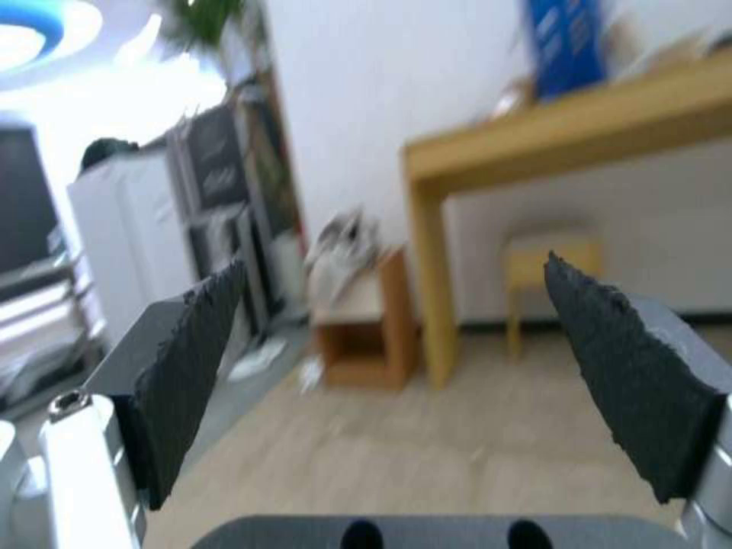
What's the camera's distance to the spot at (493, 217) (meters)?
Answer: Around 1.78 m.
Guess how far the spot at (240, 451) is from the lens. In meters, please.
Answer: Around 1.51 m.
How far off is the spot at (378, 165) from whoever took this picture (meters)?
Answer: Around 1.92 m.
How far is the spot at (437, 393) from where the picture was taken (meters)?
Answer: Around 1.50 m.
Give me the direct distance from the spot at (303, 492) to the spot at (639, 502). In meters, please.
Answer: Around 0.95 m.
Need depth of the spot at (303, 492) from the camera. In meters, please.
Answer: Around 1.23 m.
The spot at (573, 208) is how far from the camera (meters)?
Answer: Around 1.61 m.
